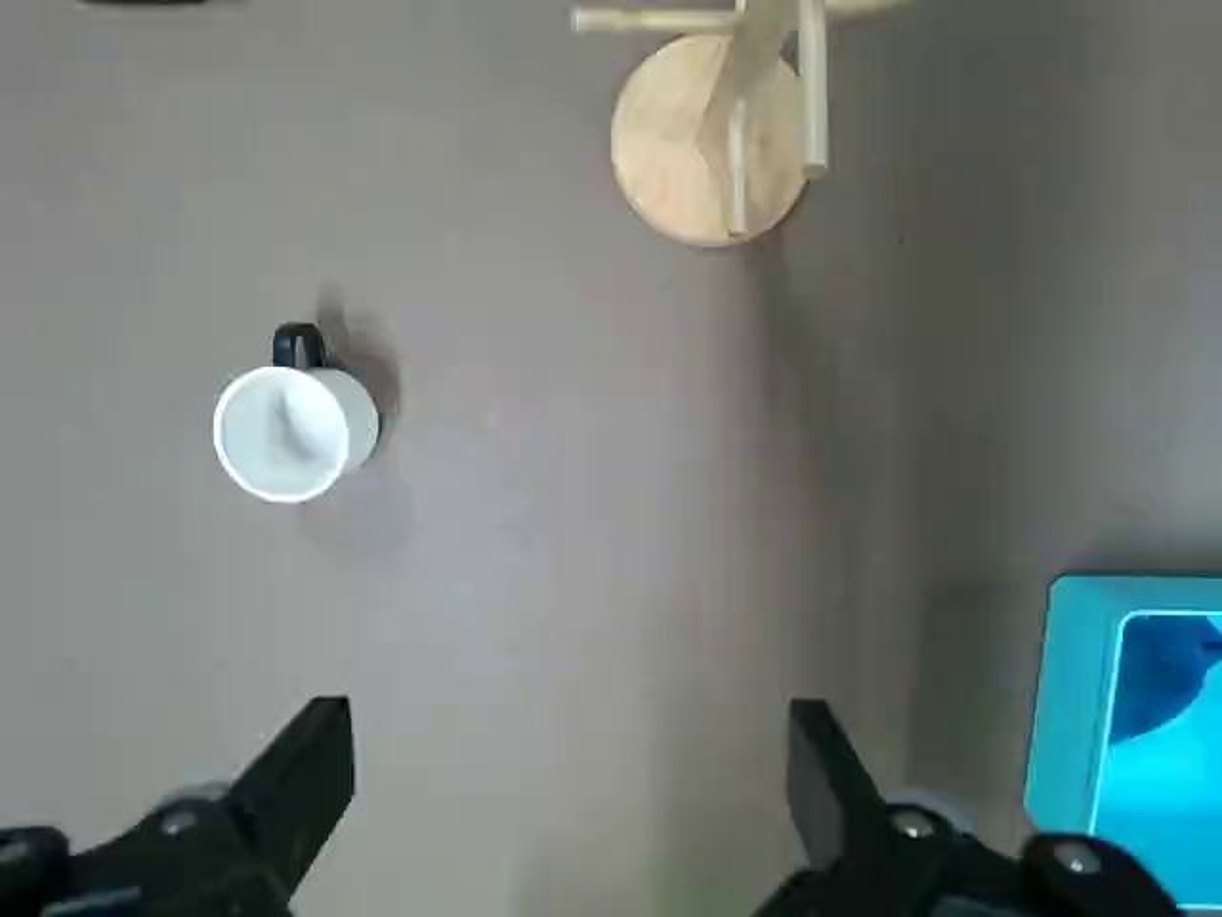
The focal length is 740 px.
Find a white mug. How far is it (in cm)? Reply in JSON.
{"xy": [294, 425], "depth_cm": 60.3}
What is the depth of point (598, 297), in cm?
58.0
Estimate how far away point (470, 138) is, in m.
0.559
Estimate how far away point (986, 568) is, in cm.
61.8
